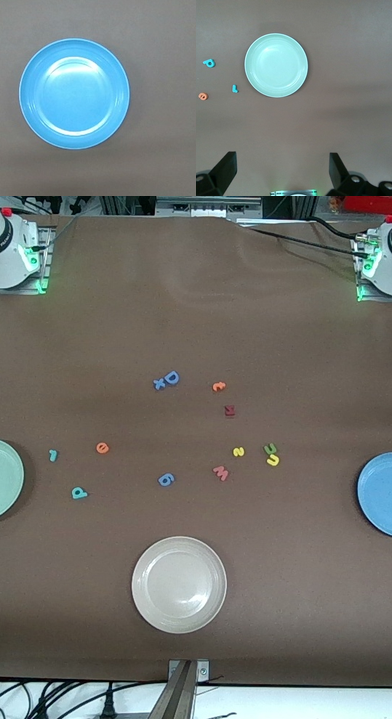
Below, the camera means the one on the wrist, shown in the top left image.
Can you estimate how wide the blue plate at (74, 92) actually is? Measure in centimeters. Roughly 19.8 cm
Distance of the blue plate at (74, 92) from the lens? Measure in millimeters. Roughly 547 mm
